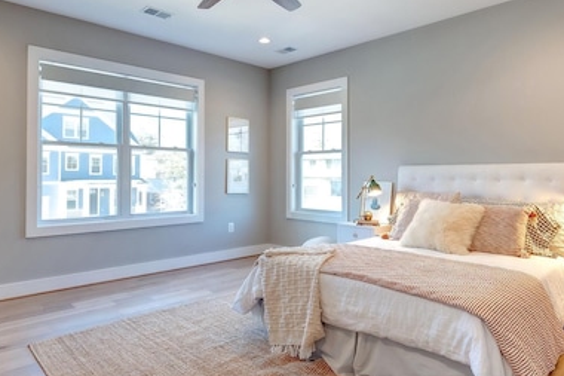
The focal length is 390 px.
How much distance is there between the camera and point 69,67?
3960mm

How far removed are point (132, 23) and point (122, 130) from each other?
3.78ft

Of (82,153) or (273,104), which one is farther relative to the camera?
(273,104)

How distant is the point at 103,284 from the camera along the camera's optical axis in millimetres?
4133

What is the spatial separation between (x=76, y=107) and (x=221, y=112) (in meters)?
1.80

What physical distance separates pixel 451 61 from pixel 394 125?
33.7 inches

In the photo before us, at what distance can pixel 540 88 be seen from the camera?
3368 millimetres

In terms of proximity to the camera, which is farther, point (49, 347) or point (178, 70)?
point (178, 70)

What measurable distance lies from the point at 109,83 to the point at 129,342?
282cm

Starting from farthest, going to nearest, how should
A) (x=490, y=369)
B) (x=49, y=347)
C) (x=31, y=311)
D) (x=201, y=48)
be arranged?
(x=201, y=48)
(x=31, y=311)
(x=49, y=347)
(x=490, y=369)

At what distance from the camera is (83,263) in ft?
13.4

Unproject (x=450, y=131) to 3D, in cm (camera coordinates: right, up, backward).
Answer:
(167, 57, -393)

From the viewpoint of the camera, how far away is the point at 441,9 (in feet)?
12.1

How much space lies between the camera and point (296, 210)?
5.55m

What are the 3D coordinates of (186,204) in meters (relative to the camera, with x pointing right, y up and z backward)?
(-1.24, -0.20, -5.04)

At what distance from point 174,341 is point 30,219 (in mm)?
2071

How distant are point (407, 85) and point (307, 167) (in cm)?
177

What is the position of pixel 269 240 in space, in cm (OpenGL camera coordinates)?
(-19, -77, -587)

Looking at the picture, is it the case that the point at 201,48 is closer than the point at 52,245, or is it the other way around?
the point at 52,245

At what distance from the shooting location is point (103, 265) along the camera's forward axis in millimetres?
4226

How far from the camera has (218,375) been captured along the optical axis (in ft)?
7.52

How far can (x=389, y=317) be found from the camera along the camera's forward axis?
2084 millimetres

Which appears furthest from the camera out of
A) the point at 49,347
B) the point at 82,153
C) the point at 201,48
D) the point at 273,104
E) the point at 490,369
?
the point at 273,104
